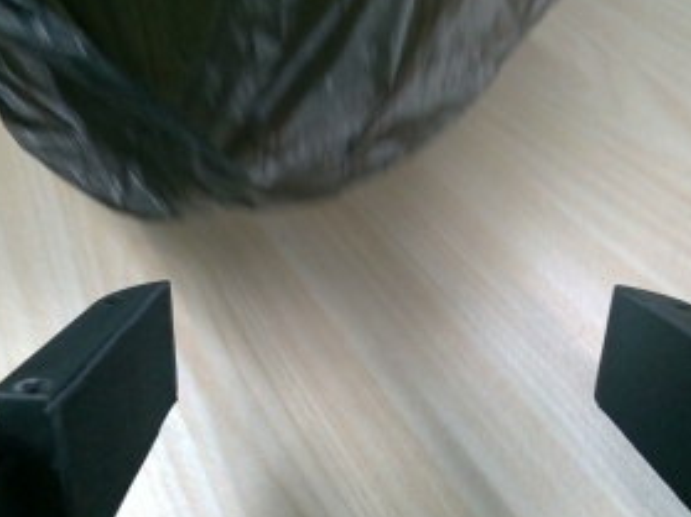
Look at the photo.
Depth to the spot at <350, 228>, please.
18.5 centimeters
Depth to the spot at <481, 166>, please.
19.5 centimeters
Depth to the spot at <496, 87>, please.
21.4 centimeters
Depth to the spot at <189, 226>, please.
18.9 centimeters
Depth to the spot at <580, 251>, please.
17.7 centimeters
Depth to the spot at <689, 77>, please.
21.1 centimeters
